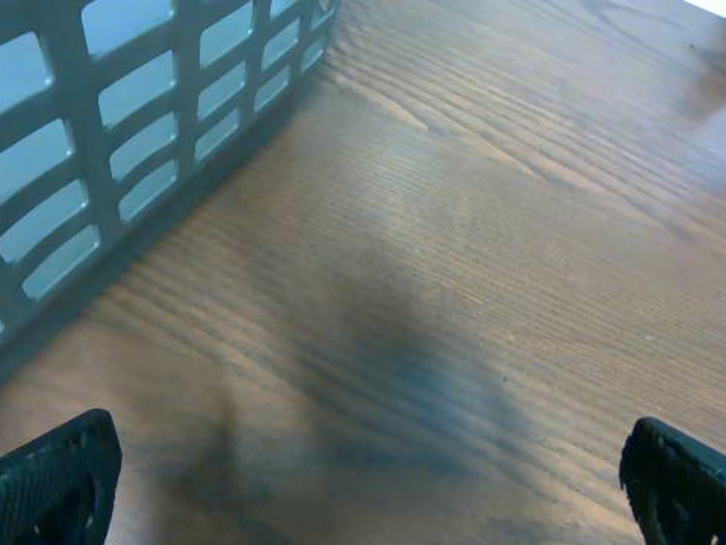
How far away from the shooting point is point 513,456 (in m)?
0.198

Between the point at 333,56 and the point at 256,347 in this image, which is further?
the point at 333,56

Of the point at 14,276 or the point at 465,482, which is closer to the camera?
the point at 14,276

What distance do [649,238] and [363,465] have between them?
21.7 centimetres

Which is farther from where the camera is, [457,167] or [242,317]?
[457,167]

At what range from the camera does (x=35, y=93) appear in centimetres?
10.4

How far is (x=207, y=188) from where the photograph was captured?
0.227 m

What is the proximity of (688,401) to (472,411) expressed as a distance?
4.48 inches

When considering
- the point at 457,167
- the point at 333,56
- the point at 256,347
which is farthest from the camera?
the point at 333,56

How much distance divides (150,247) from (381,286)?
10.2 centimetres

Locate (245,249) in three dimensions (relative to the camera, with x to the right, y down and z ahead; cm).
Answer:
(-5.2, -1.0, 22.2)

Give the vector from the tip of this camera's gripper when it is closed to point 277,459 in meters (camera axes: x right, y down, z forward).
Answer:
(-0.034, 0.034, 0.084)

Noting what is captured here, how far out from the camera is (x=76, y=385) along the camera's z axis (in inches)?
7.04

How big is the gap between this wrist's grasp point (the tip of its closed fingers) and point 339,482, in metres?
0.095

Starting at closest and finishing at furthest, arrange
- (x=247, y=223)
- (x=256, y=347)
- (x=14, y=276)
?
(x=14, y=276), (x=256, y=347), (x=247, y=223)

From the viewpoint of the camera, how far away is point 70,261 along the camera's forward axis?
15.5 cm

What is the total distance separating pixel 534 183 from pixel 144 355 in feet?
0.737

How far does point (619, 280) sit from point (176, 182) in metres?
0.224

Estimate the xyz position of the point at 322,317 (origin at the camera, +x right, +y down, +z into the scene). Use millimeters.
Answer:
(-17, 19, 213)

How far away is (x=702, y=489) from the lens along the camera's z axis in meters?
0.070

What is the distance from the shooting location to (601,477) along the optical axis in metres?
0.200

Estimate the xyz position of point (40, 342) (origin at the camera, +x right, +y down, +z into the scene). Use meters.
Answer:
(-0.114, 0.025, 0.178)

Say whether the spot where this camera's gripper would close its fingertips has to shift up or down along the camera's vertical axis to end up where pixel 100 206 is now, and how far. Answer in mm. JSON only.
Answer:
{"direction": "up", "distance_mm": 54}

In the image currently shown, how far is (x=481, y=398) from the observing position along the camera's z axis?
20.8 centimetres

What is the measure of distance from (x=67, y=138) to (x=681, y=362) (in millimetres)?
273

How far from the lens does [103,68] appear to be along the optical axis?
0.387ft

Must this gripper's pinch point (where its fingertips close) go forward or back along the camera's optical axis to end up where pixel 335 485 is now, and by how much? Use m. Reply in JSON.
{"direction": "forward", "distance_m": 0.084}
